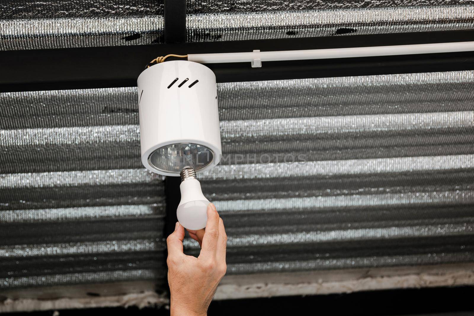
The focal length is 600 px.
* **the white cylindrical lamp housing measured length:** 8 in
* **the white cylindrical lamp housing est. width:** 6 in
